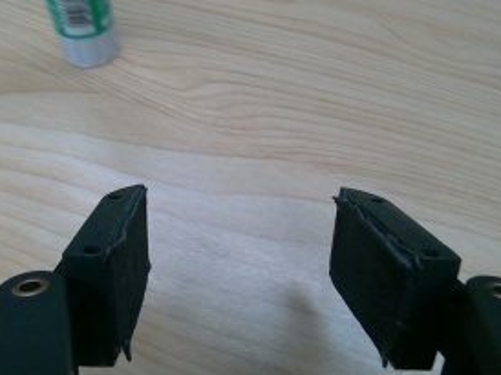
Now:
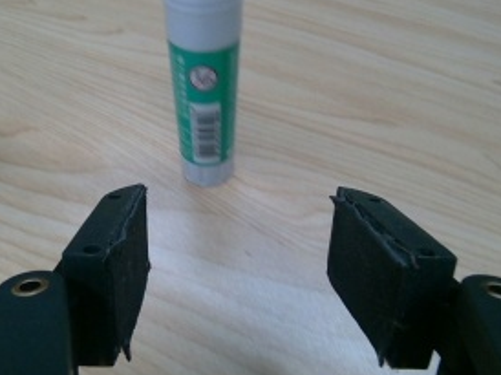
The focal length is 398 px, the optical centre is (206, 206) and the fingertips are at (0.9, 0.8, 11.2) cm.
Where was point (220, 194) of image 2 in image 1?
[104, 74]
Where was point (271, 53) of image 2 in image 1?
out of view
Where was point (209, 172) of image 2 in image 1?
[88, 49]
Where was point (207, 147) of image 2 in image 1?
[75, 11]
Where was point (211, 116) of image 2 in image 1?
out of view
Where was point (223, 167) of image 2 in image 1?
[103, 42]
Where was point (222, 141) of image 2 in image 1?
[91, 4]
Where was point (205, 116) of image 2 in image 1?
out of view
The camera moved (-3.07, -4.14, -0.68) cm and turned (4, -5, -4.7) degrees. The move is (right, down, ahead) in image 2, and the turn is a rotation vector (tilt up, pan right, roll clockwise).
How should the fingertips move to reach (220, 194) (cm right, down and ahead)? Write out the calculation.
In image 1: (104, 74)
Lens distortion: small
Corrected for the turn = (104, 74) rotated by (-4, 5, 4.7) degrees = (152, 100)
Shift in y = 100 - 194 = -94 px
Pixels from centre = 100 - 206 = -106 px
Depth = (focal length · move down - pixels from centre · move ahead) / shift = (398 · (-4.14) - (-106) · (-0.68)) / (-94) = (-1647.72 - 72.08) / (-94) = -1719.8 / (-94) = 18.3 cm
Right of the camera = (x - centre x) · depth / focal length = (220 - 206) · 18.3 / 398 = 0.6 cm
Down from the camera = (y - centre y) · depth / focal length = (194 - 206) · 18.3 / 398 = -0.6 cm
From the fingertips = (right, down, depth) - fingertips = (0.6, -0.6, 18.3) - (0.9, 0.8, 11.2) = (-0.3, -1.4, 7.1) cm
Would the fingertips close on that exact spot? no
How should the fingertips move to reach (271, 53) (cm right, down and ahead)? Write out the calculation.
In image 1: out of view, so can't triangulate
Estimated depth ≈ 24.2 cm
Right of the camera = (x - centre x) · depth / focal length = (271 - 206) · 24.2 / 398 = 4.0 cm
Down from the camera = (y - centre y) · depth / focal length = (53 - 206) · 24.2 / 398 = -9.3 cm
From the fingertips = (right, down, depth) - fingertips = (4.0, -9.3, 24.2) - (0.9, 0.8, 11.2) = (3.1, -10.1, 13.0) cm
Would the fingertips close on that exact spot? no
